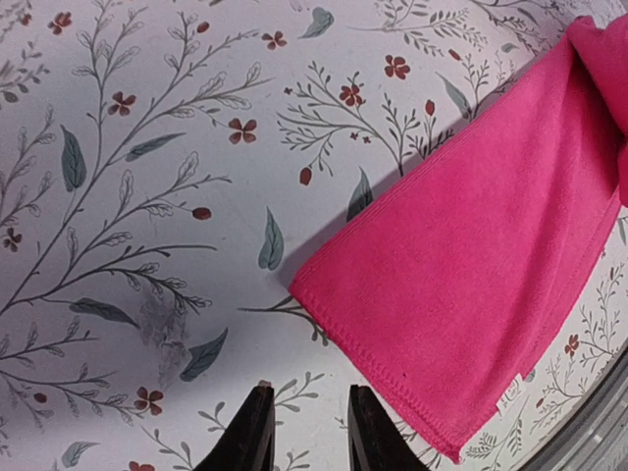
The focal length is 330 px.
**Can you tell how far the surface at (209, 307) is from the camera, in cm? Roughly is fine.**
14

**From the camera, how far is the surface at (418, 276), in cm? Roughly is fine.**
16

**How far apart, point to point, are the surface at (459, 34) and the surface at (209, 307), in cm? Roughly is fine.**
22

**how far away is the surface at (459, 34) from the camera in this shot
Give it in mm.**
181

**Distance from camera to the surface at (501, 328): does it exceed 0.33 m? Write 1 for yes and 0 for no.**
0

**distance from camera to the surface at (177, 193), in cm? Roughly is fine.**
14

